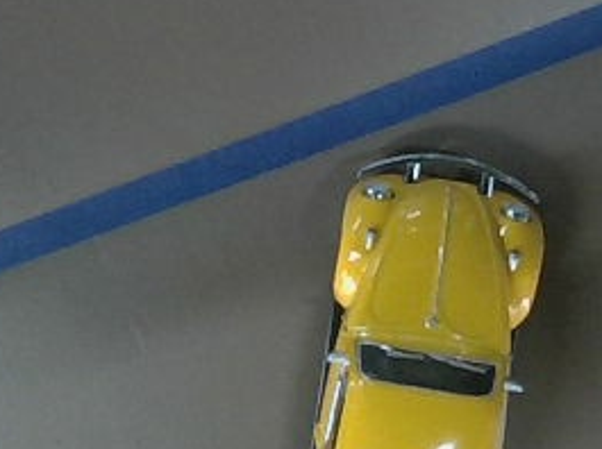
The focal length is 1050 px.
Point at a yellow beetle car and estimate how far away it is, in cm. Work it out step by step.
Position in the image: (444, 243)
Edge pixels: (321, 387), (505, 416)
Size in the image = √((505 − 321)² + (416 − 387)²) = 186 px
Physical size ≈ 4.0 cm
Depth = focal length × physical size ÷ size in the image = 1050 × 4.0 ÷ 186 = 22.6 cm
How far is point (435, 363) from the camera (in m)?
0.215
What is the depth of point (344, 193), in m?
0.242
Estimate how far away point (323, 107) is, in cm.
24.0
